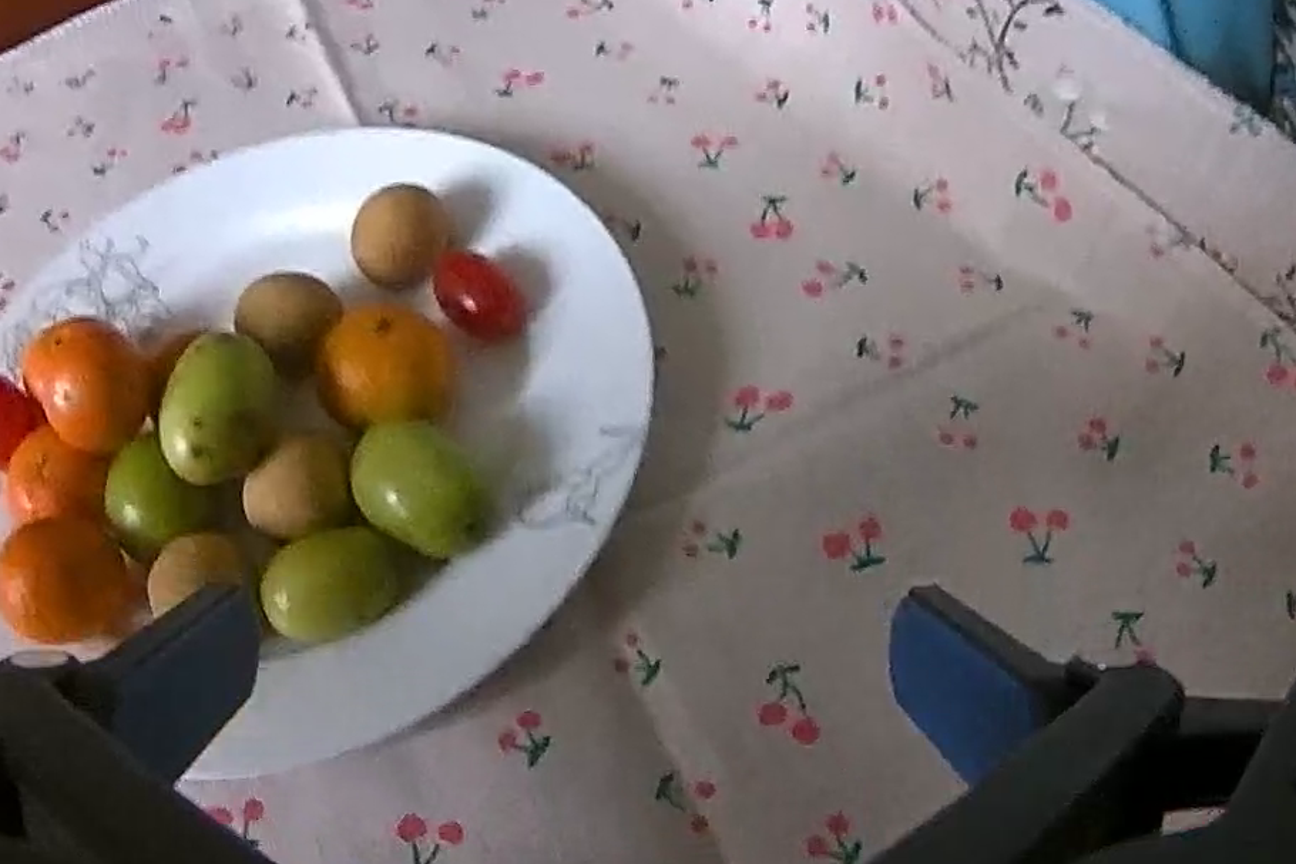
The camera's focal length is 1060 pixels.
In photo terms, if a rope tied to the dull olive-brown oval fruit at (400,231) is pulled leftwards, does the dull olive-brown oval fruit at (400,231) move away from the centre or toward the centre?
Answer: away from the centre
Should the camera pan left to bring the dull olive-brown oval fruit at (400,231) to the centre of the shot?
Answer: yes
